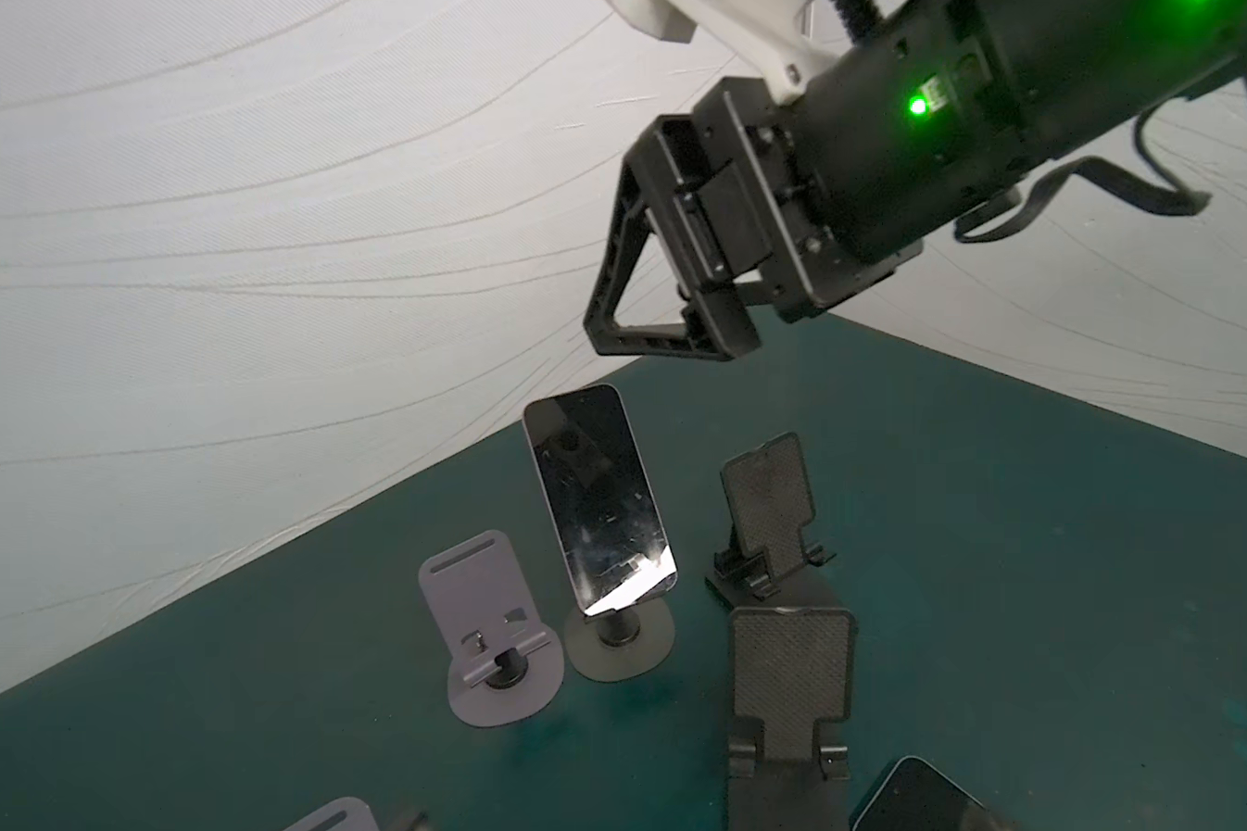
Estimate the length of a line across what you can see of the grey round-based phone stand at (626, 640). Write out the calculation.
Physical size: about 8.3 cm
Edges: (565, 647), (674, 636)
Size in pixels = sqrt((674 - 565)^2 + (647 - 636)^2) = 110 px
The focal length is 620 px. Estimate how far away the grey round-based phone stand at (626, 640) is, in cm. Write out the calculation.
Depth = focal length * physical size / size in pixels = 620 * 8.3 / 110 = 46.8 cm
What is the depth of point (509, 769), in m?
0.403
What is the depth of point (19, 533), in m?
0.441
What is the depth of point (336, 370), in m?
0.550
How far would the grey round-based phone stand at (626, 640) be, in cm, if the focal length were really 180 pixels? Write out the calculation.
Depth = focal length * physical size / size in pixels = 180 * 8.3 / 110 = 13.6 cm
